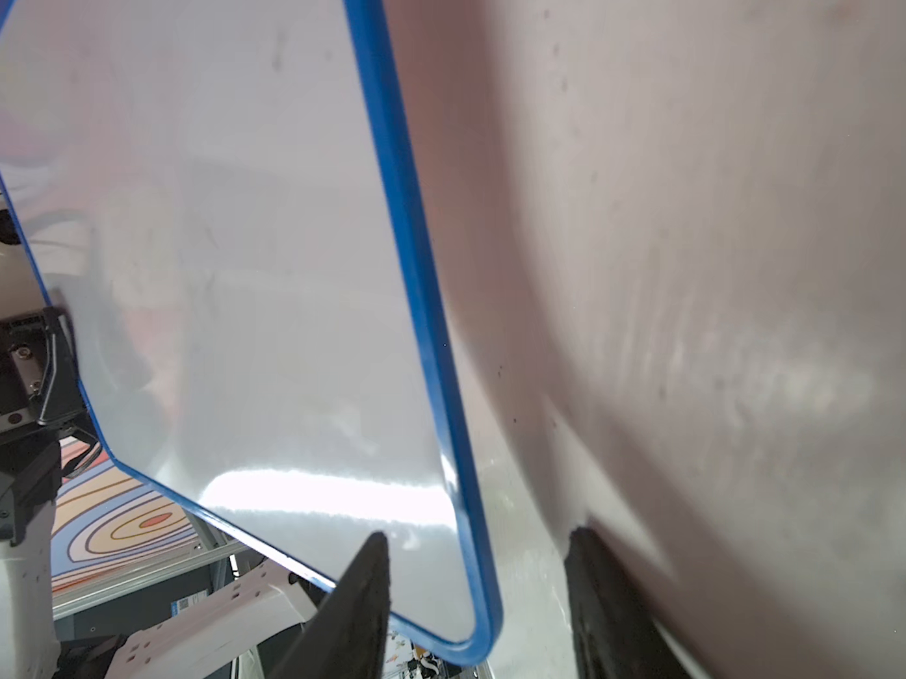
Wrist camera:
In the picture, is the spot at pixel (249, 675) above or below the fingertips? below
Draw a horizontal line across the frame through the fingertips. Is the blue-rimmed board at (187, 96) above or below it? above
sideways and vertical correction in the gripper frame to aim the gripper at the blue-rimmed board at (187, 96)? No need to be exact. left 7 cm / up 8 cm
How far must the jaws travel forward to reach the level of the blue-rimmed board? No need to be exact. approximately 5 cm
